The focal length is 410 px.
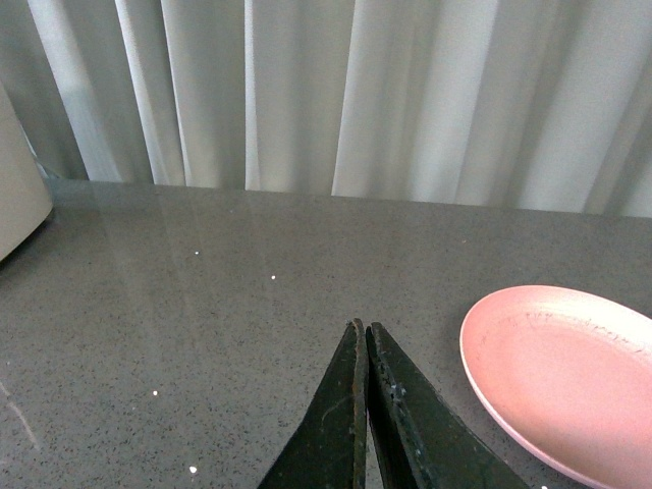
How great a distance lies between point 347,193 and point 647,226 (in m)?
0.48

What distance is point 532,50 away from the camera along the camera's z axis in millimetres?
552

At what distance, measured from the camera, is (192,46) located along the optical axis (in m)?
0.59

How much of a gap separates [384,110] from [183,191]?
387mm

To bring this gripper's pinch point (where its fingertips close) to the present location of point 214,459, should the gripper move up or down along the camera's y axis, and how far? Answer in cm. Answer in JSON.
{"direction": "down", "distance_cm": 13.9}

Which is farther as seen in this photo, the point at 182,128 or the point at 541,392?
the point at 182,128

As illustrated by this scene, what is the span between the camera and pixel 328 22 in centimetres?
57.2

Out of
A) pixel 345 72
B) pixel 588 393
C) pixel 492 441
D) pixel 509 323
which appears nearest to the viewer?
pixel 492 441

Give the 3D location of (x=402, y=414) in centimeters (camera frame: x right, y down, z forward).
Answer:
(1.3, 2.8, 6.8)

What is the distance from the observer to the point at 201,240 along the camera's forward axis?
59.3cm

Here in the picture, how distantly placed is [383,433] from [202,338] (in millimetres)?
372

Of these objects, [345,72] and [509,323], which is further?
[345,72]

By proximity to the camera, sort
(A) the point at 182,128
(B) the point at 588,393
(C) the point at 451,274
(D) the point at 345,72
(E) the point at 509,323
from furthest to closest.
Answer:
(A) the point at 182,128
(D) the point at 345,72
(C) the point at 451,274
(E) the point at 509,323
(B) the point at 588,393

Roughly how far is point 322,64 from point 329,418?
621mm

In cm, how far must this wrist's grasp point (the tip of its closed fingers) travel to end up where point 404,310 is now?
36.9

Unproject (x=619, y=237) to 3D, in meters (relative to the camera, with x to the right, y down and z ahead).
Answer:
(0.440, -0.019, 0.601)

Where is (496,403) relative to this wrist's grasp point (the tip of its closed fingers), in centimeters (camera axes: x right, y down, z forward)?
(13.8, 11.0, 24.4)

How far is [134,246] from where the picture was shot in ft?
1.90

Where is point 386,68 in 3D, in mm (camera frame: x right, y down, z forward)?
(88, -261, 582)

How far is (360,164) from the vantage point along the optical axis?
67.1 cm

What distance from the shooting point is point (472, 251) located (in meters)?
0.57

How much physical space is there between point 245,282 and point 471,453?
1.511ft

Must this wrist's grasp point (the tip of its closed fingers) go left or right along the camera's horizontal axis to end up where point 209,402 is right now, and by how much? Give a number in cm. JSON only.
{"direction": "left", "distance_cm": 11.0}

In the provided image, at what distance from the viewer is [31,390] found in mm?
364

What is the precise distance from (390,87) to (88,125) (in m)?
0.51

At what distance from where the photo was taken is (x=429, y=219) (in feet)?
2.14
